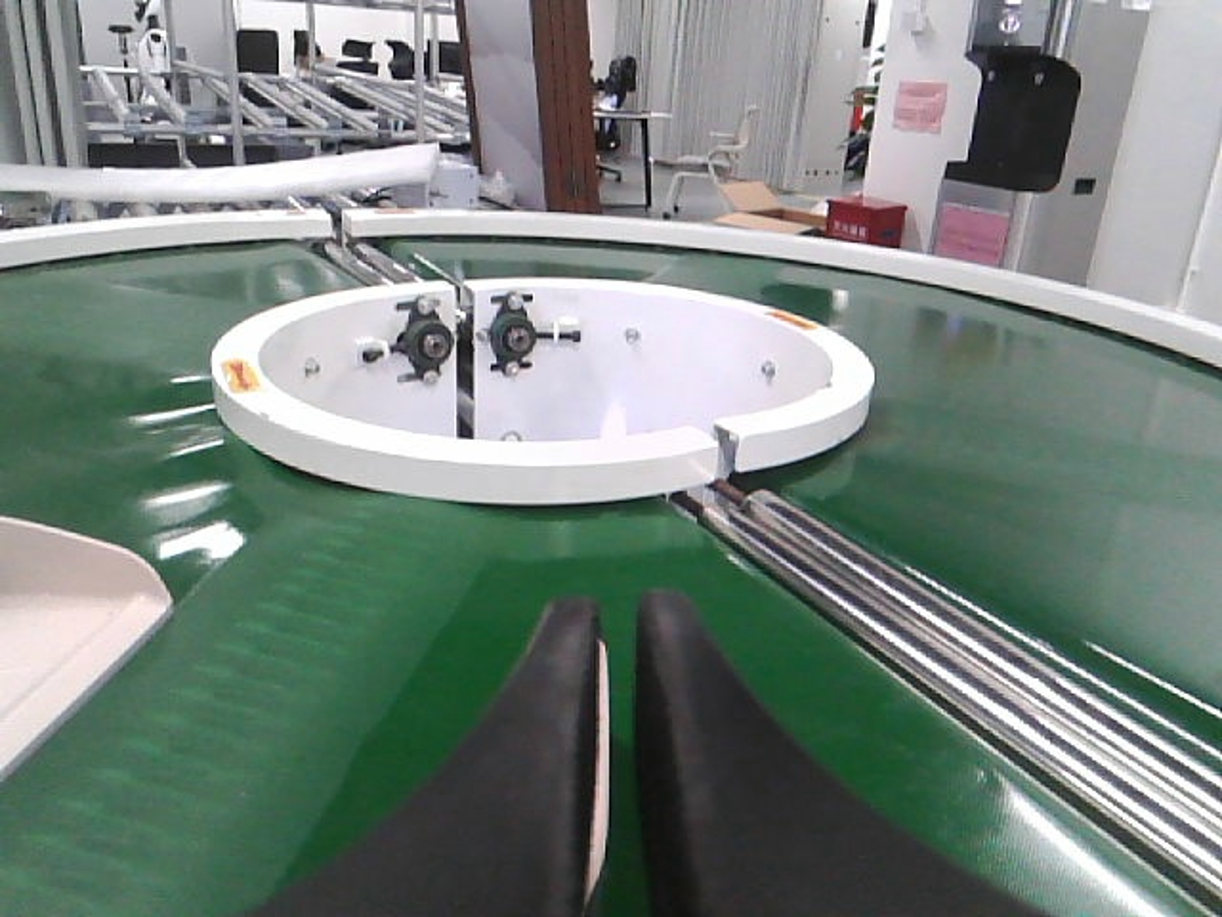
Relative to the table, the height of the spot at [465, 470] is 3.1 cm.
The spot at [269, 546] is 0.0 cm above the table.
